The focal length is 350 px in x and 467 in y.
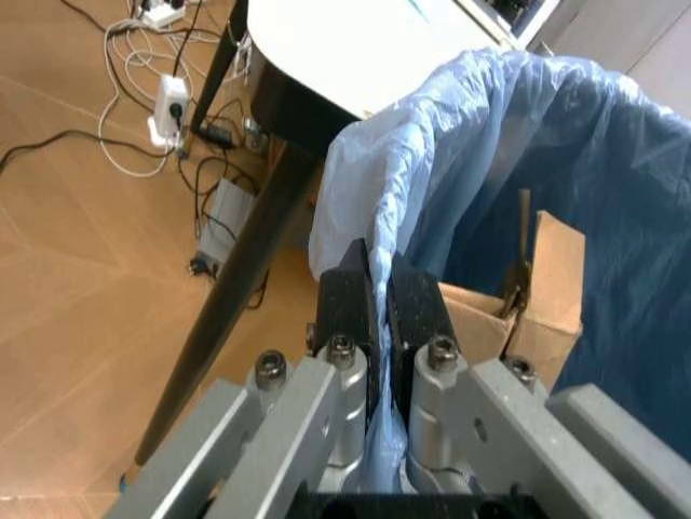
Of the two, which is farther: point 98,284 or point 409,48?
point 98,284

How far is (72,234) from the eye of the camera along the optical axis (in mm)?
852

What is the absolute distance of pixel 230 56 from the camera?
3.056 ft

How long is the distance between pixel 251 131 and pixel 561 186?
125.3cm

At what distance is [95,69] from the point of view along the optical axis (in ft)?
3.637

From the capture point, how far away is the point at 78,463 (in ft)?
2.208

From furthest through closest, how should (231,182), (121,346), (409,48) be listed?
(231,182) → (121,346) → (409,48)

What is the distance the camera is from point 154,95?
1199 mm

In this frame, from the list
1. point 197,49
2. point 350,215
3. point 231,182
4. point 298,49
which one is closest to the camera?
point 350,215

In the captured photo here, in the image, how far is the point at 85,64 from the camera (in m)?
1.099

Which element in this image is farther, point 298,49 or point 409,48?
point 409,48

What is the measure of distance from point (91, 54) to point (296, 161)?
1194mm

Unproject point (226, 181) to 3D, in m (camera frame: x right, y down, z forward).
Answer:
(-0.390, -0.200, 1.155)

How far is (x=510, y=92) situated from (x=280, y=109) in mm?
148

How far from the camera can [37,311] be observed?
2.440ft

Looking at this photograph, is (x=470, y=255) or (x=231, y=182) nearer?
(x=470, y=255)

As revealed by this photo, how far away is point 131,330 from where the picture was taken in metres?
0.832

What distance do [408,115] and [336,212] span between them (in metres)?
0.047

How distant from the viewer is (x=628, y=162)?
7.80 inches

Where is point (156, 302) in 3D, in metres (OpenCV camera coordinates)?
(-0.484, 0.079, 0.893)

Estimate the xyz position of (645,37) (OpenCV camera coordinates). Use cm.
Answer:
(123.9, -69.0, 142.9)

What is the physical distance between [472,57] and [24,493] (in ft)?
2.838

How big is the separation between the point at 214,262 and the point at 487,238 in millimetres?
896
